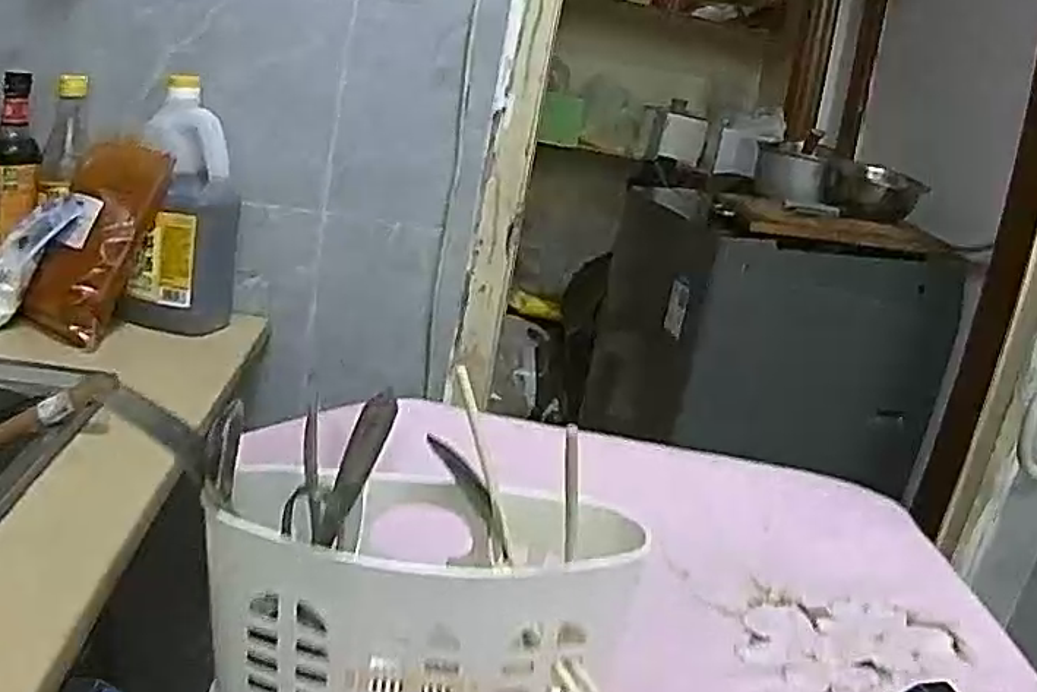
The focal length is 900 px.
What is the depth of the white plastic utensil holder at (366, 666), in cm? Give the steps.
Physical size ≈ 17.3 cm
Edges: (211, 612), (611, 648)
Apparent size = √((611 - 211)² + (648 - 612)²) = 402 px
Depth = focal length · physical size / apparent size = 900 · 17.3 / 402 = 38.7 cm
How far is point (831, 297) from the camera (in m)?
1.382
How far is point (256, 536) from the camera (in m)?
0.343
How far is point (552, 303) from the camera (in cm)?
219.6
